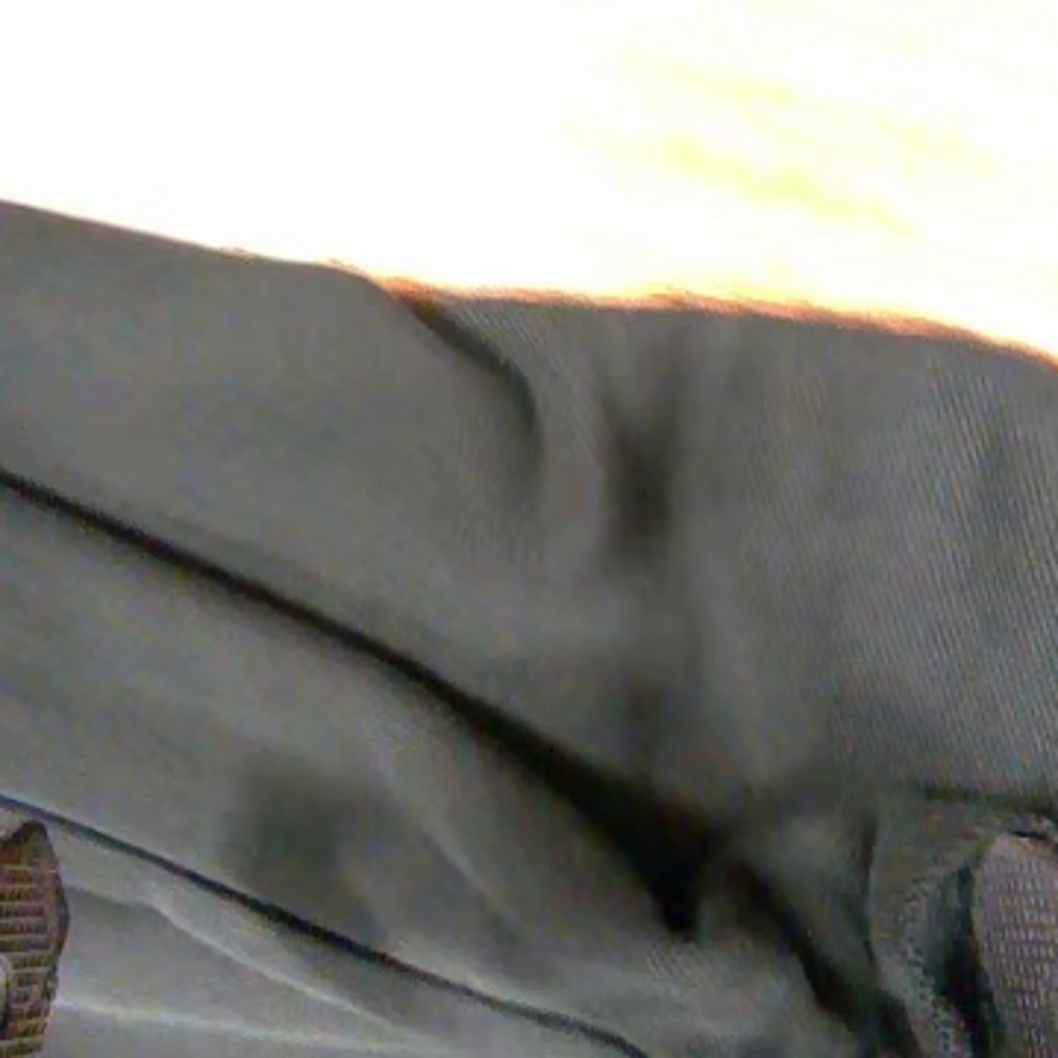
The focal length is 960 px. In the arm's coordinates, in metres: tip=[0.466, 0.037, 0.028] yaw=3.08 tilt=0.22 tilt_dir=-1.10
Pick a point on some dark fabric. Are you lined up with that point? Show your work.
Dark fabric: at (468, 618)
Going straight down, the gripper lands at: (570, 729)
Gap right in the image ≈ -0.014 m
Gap up in the image ≈ 0.015 m
Image right, in the arm's axes = (cos(yaw), sin(yaw)) = (cos(3.08), sin(3.08)) = (-0.998, 0.062)
Image up, in the arm's axes = (-sin(yaw), cos(yaw)) = (-0.062, -0.998)
Move = gap right · image right + gap up · image up = -0.014 · (-0.998, 0.062) + 0.015 · (-0.062, -0.998) = (0.013, -0.016) m
Goal = tip + move = (0.466, 0.037) + (0.013, -0.016) = (0.479, 0.021) m
Distance to move = √(0.013² + (-0.016)²) = 0.021 m
Lined up (within 0.02 m)? 0.021 ≥ 0.02, so no
